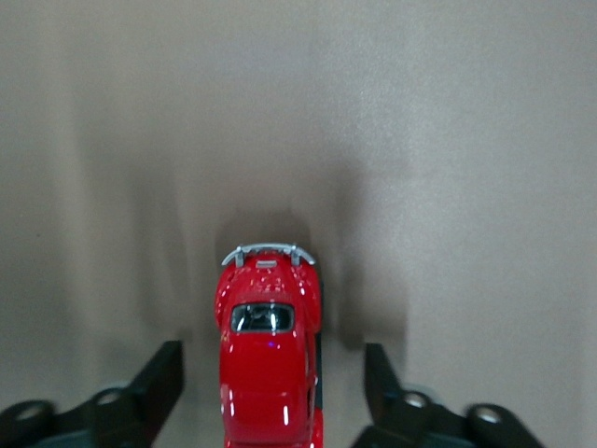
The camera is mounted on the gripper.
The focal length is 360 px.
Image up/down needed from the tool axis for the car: up
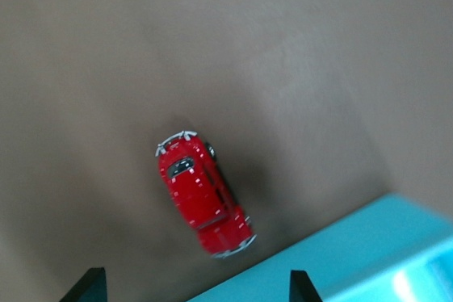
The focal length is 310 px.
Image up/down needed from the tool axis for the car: up
